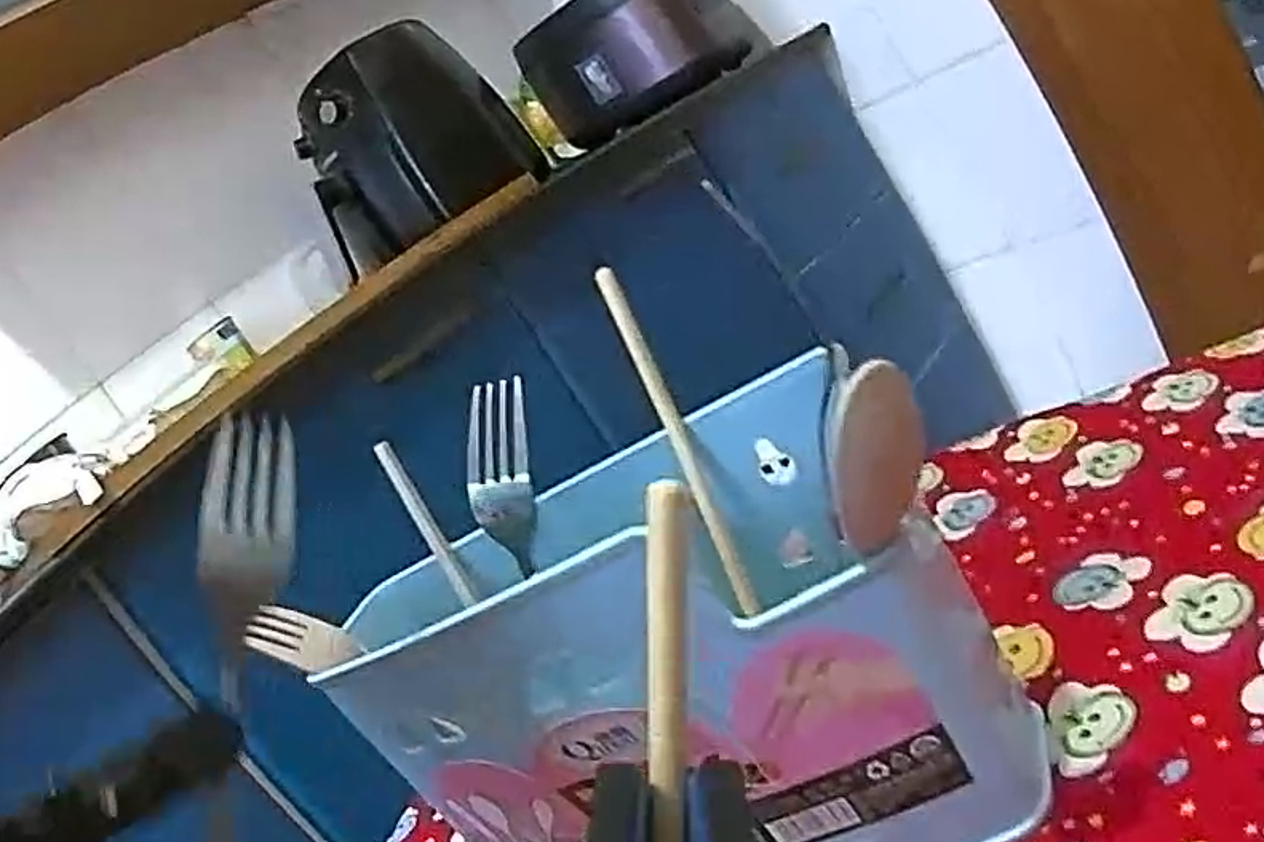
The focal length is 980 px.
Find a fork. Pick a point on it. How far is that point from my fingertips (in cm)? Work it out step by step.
Where the fingertips would meet: pixel (665, 815), depth ~ 12.9 cm
Fork: pixel (499, 440), depth ~ 32.0 cm
Forward = object depth - fingertip depth = 32.0 - 12.9 = 19.1 cm
Right of the fingertips ~ -5.3 cm
Down from the fingertips ~ -7.1 cm
Straight-line distance = sqrt(forward**2 + right**2 + down**2) = sqrt(19.1**2 + (-5.3)**2 + (-7.1)**2) = 21.1 cm
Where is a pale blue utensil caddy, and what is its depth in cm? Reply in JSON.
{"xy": [873, 714], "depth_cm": 25.4}
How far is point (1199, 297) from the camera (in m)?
1.264
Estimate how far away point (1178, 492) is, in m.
0.350
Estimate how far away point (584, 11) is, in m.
1.196
